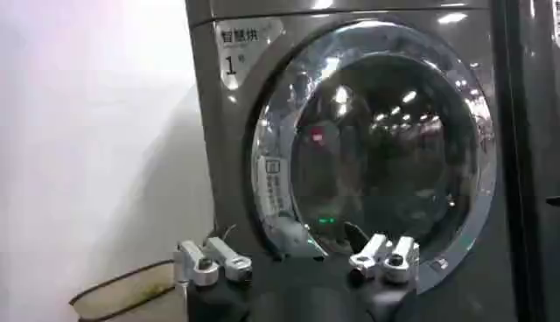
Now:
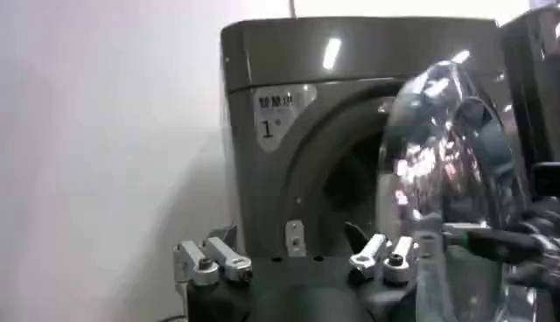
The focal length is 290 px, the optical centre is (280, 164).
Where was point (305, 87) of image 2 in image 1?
[270, 20]
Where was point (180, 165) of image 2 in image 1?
[161, 117]
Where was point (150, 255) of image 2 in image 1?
[135, 206]
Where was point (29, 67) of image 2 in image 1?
out of view
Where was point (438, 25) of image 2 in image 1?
out of view
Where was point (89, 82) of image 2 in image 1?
[56, 27]
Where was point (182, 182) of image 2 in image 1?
[163, 134]
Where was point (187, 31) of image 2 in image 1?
out of view
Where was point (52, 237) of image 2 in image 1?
[34, 189]
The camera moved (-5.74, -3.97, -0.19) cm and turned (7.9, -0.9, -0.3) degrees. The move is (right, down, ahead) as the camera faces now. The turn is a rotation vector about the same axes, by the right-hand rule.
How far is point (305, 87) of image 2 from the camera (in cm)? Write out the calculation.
Match in image 1: (270, 20)
Lens distortion: small
Corrected for the turn = (270, 20) rotated by (-7.9, 0.9, 0.3) degrees = (276, 67)
Disparity in x = 276 - 305 = -29 px
Pixels from centre = 276 - 280 = -4 px
Depth = (focal length * move right - pixels from centre * move ahead) / disparity = (290 * (-5.74) - (-4) * (-0.19)) / (-29) = (-1664.6 - 0.76) / (-29) = -1665.36 / (-29) = 57.4 cm
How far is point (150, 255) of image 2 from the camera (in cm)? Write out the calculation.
Match in image 1: (135, 206)
Lens distortion: small
Corrected for the turn = (135, 206) rotated by (-7.9, 0.9, 0.3) degrees = (136, 247)
Disparity in x = 136 - 150 = -14 px
Pixels from centre = 136 - 280 = -144 px
Depth = (focal length * move right - pixels from centre * move ahead) / disparity = (290 * (-5.74) - (-144) * (-0.19)) / (-14) = (-1664.6 - 27.36) / (-14) = -1691.96 / (-14) = 120.9 cm
